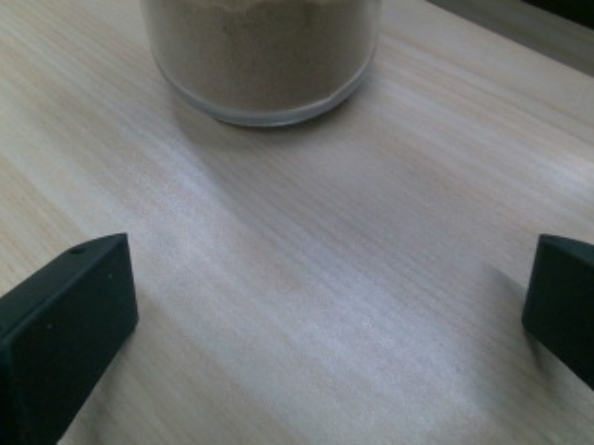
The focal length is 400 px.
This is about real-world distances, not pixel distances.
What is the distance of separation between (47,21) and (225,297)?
137 mm

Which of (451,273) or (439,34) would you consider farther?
(439,34)

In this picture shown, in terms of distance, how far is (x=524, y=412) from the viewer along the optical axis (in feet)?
0.325

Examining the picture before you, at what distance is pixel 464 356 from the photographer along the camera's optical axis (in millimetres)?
105

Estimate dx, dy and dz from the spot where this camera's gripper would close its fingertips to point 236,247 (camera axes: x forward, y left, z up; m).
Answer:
(0.005, 0.025, -0.001)

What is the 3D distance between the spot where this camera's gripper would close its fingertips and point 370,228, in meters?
0.018

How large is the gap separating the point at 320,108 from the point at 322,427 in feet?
0.309

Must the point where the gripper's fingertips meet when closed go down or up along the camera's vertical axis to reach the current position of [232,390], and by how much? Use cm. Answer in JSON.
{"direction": "down", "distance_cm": 3.5}

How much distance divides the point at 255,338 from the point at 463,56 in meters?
0.133

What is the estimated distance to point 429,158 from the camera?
0.135 m

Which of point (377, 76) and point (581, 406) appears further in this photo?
point (377, 76)

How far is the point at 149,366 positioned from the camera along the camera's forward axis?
101 mm

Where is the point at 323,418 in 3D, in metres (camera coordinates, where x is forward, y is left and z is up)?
(0.097, -0.006, -0.047)

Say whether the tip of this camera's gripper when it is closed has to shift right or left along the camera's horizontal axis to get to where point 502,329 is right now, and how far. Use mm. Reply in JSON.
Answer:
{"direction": "right", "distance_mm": 48}

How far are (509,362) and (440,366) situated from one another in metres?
0.018

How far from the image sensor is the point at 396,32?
0.162 meters

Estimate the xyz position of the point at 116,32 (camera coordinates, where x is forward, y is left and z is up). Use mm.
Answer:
(158, 72, 75)

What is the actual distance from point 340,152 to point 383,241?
34mm

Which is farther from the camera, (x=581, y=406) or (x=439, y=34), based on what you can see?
(x=439, y=34)

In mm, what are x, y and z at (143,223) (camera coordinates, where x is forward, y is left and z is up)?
(119, 46, 0)

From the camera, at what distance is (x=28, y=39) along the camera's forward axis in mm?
152

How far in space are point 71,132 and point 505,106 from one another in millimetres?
153

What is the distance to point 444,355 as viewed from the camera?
105 millimetres

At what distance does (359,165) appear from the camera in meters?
0.133

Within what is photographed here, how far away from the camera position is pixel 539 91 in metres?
0.151
